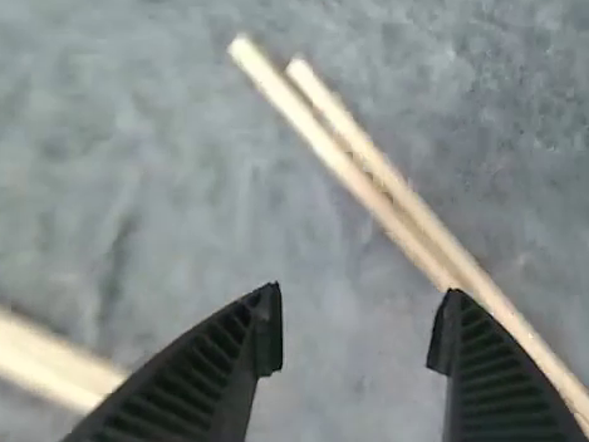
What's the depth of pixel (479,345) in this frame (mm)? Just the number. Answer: 107
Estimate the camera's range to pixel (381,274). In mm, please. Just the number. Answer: 177
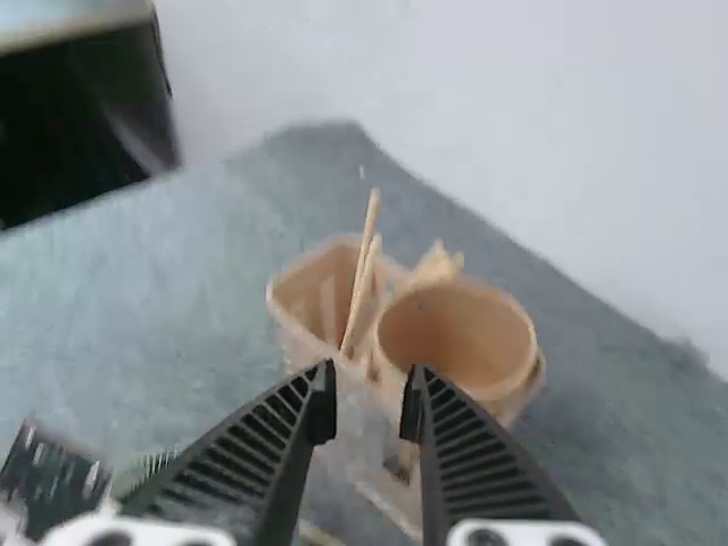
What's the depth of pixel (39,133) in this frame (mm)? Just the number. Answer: 1302
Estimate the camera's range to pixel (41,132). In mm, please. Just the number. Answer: 1303
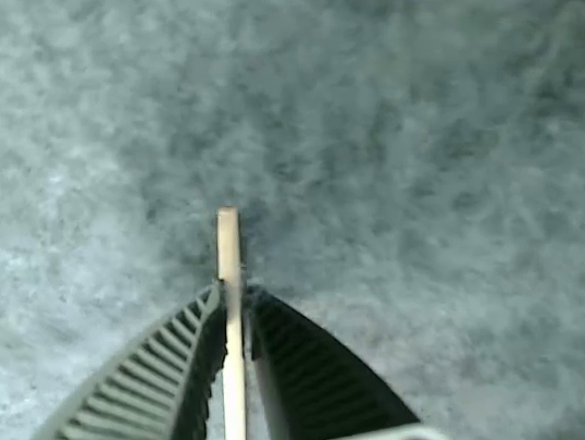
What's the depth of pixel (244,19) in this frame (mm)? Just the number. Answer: 100
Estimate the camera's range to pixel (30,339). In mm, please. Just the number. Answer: 129
